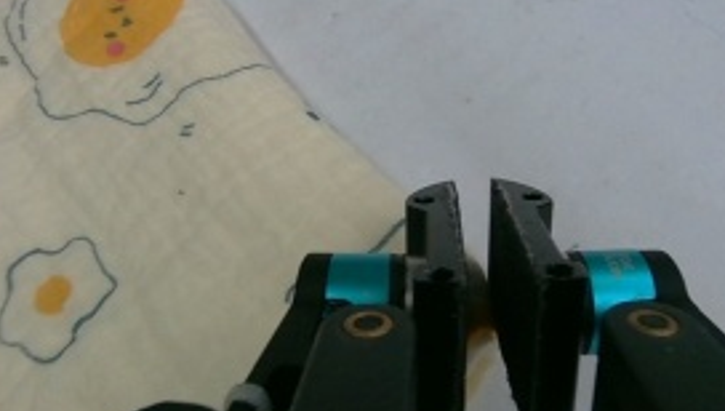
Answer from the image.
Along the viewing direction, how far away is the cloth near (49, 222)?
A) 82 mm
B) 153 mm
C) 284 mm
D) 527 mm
B

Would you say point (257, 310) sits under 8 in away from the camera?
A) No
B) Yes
B

